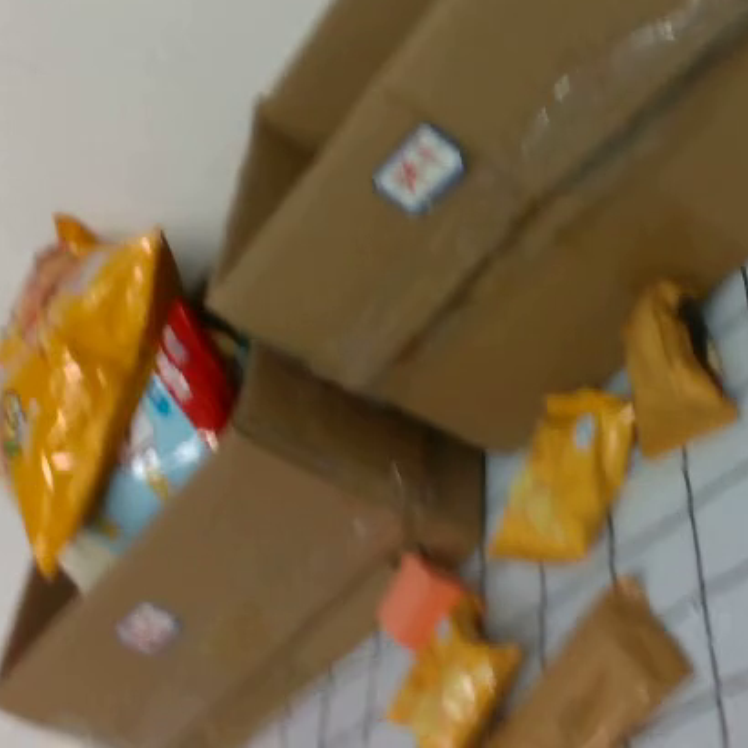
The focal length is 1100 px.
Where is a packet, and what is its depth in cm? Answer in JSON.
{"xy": [568, 484], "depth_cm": 51.1}
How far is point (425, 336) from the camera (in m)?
0.53
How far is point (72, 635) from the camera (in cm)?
61.7
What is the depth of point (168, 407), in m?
0.57
